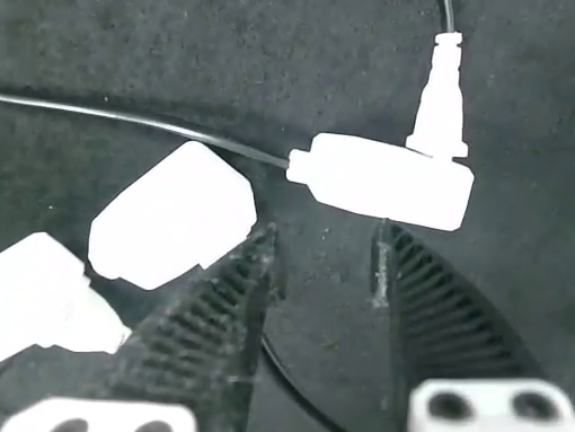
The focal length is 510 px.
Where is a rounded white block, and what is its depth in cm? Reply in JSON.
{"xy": [171, 210], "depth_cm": 16.3}
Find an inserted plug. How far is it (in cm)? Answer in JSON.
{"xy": [442, 103], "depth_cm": 16.4}
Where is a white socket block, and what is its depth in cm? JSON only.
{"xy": [386, 182], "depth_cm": 16.0}
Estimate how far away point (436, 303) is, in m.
0.10
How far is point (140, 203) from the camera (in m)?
0.16
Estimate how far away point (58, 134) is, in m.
0.17
